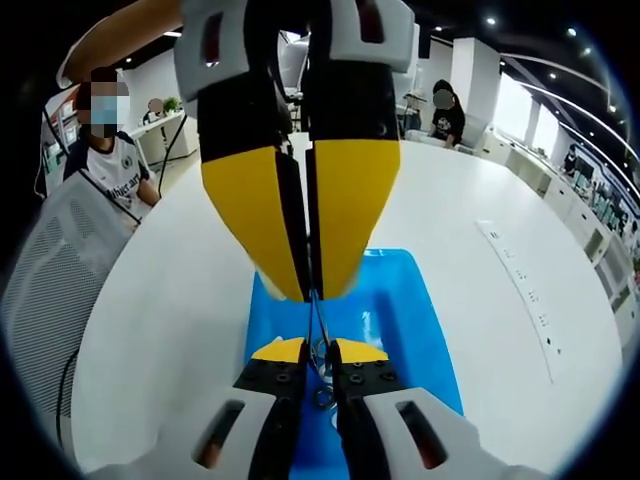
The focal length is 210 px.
Question: The spot at pixel (246, 398) is how far from the camera? Reply in plain English.
Answer: About 5.2 cm.

Question: The spot at pixel (205, 353) is how far from the camera? Reply in plain English.
Answer: About 14.2 cm.

Question: The spot at pixel (419, 251) is how far from the camera? Reply in plain English.
Answer: About 24.0 cm.

Question: The spot at pixel (405, 170) is how far from the camera? Reply in plain English.
Answer: About 41.5 cm.

Question: The spot at pixel (490, 217) is how far from the camera? Reply in plain English.
Answer: About 31.0 cm.

Question: The spot at pixel (176, 115) is how far from the camera? Reply in plain English.
Answer: About 212.7 cm.

